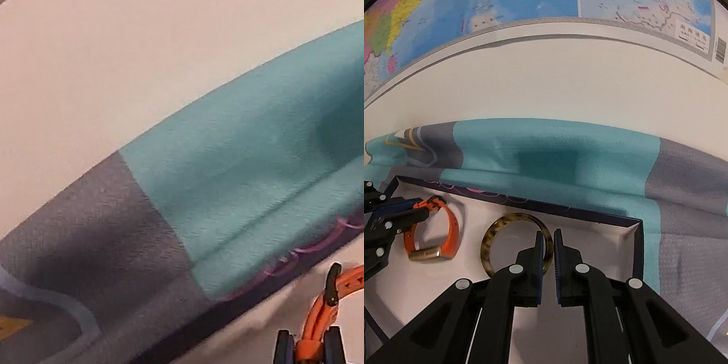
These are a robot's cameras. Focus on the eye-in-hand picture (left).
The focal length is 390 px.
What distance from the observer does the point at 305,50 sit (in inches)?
7.52

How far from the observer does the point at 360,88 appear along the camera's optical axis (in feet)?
0.637

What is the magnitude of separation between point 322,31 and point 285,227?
111 millimetres

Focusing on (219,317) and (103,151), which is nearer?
(219,317)

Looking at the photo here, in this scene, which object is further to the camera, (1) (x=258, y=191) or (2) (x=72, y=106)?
(1) (x=258, y=191)

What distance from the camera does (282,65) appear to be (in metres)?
0.190

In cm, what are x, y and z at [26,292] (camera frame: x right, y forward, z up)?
(-8.5, 19.0, -5.3)

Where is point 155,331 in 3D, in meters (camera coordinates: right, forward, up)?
(-0.012, 0.137, -0.053)

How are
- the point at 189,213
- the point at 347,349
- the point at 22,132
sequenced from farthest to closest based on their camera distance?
the point at 189,213 > the point at 22,132 > the point at 347,349

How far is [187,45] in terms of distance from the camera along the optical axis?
0.180 metres

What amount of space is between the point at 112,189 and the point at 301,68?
0.360 feet

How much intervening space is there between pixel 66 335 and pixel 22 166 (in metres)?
0.097

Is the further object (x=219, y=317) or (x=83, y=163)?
(x=83, y=163)

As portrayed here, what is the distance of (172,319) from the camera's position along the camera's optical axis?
13.8cm

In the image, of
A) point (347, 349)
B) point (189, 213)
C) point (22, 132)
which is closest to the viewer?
point (347, 349)

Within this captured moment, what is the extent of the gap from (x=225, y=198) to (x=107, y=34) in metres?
0.101

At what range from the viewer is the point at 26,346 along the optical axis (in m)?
0.204

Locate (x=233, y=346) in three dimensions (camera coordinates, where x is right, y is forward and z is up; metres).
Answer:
(0.017, 0.136, -0.061)

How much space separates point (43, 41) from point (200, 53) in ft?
0.245

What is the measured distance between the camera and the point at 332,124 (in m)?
0.198

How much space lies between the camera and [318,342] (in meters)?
0.108

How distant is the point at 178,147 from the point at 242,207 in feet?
0.165

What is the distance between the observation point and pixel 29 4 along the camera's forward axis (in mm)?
146
